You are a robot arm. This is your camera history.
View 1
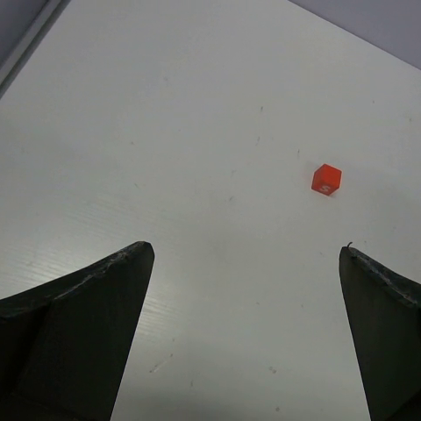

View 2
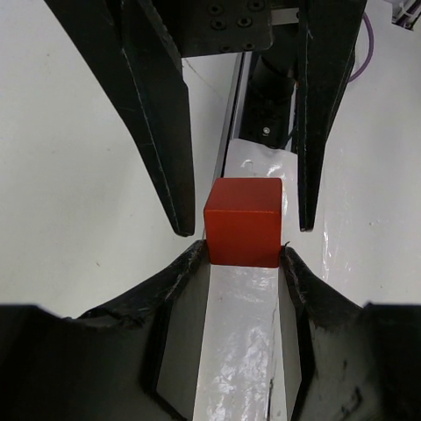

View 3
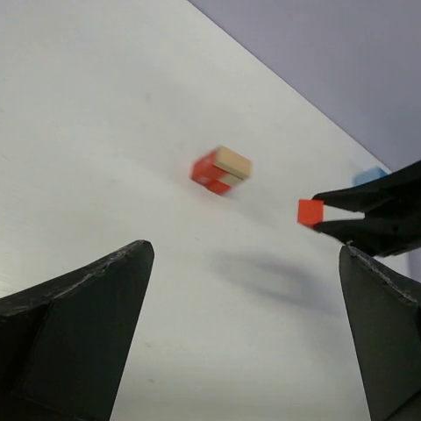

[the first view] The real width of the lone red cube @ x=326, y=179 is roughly 0.04m.
